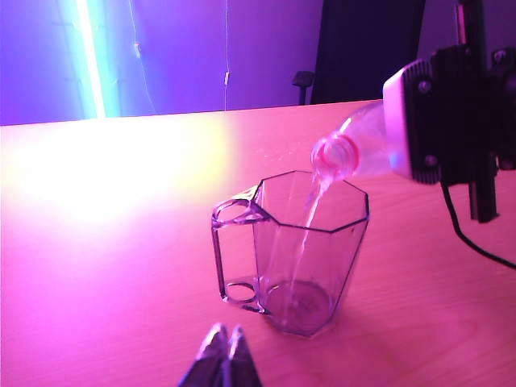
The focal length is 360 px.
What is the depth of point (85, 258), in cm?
33.7
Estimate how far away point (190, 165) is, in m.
0.51
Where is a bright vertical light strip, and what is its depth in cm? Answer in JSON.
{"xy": [93, 78], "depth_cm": 165.5}
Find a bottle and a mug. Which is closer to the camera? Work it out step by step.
Bottle: at (355, 149), depth ~ 25.1 cm
Mug: at (307, 235), depth ~ 21.6 cm
Depths: 21.6 < 25.1
Closer to the camera: mug
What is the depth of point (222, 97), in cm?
189.8
